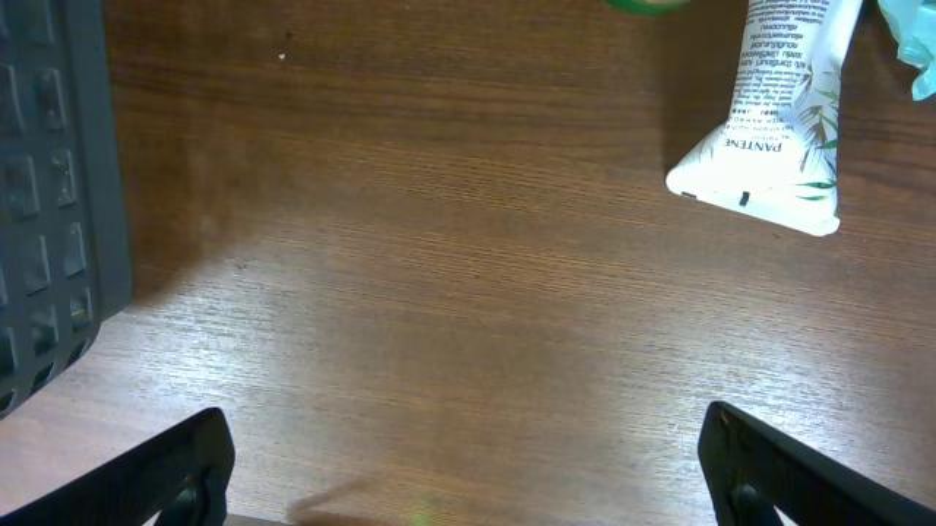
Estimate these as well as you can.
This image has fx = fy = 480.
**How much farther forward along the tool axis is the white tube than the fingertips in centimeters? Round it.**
roughly 13 cm

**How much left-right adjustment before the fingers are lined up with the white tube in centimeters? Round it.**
right 13 cm

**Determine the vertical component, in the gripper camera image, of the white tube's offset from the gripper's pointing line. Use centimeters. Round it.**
up 2 cm

